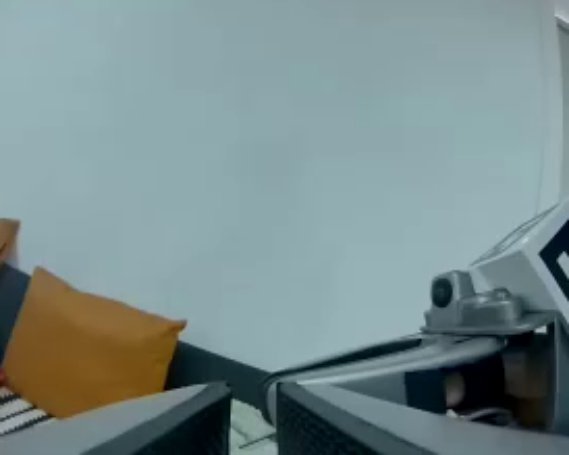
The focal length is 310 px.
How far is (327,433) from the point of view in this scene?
81 millimetres

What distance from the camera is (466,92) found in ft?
3.070

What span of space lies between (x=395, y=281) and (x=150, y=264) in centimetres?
76.2

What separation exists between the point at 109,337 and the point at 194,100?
0.768m

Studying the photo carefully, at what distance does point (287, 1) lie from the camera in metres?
0.974

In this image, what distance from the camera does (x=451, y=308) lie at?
18.6 centimetres

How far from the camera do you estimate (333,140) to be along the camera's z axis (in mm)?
946

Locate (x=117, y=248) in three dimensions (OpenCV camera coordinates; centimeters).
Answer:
(-54.8, 6.9, 94.7)

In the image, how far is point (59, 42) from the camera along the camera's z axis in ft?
3.360

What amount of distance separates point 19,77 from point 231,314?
135.5 cm

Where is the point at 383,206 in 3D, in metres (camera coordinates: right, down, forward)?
(0.298, -0.062, 0.931)

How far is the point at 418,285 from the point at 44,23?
1851 mm

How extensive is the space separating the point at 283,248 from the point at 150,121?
0.616m

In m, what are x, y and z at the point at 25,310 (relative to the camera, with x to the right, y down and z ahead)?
(-0.747, 0.245, 0.726)

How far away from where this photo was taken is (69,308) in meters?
0.730

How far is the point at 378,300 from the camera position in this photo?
3.022 ft

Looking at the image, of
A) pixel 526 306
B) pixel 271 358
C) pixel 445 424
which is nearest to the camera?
pixel 445 424

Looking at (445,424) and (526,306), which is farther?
(526,306)

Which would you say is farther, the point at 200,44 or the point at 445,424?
the point at 200,44

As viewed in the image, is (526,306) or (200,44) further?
(200,44)

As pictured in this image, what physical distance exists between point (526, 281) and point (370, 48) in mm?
1042

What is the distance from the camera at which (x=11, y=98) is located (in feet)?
3.331

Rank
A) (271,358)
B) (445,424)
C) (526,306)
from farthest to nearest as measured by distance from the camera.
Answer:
(271,358)
(526,306)
(445,424)
